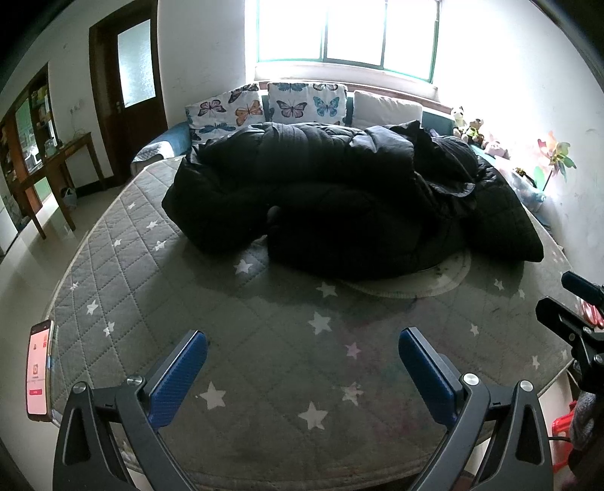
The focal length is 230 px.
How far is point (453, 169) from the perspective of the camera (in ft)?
0.778

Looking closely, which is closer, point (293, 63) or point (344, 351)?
point (344, 351)

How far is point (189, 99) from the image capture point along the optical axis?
58.75 inches

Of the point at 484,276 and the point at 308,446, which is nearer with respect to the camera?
the point at 308,446

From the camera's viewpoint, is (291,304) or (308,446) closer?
(308,446)

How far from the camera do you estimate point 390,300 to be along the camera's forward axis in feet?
0.855

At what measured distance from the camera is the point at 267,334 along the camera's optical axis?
0.233 meters

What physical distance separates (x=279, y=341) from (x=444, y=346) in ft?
0.613

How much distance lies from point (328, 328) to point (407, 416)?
12.6 centimetres

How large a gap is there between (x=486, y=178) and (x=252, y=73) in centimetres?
231.0

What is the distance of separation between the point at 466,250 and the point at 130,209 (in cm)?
67.1

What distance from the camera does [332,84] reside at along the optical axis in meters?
1.374

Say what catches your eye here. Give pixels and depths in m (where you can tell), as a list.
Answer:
- large black puffer coat (339, 196): 0.228 m
- grey star-patterned mattress (264, 358): 0.213 m
- wooden table (49, 177)
- phone (38, 370)

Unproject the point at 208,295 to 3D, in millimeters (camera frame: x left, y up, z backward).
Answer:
(114, -43, -263)

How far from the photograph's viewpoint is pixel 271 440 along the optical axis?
0.157m

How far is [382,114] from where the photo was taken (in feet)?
4.703

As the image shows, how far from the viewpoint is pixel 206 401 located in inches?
7.03

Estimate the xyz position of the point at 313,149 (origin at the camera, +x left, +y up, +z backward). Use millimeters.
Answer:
(-11, 116, -222)
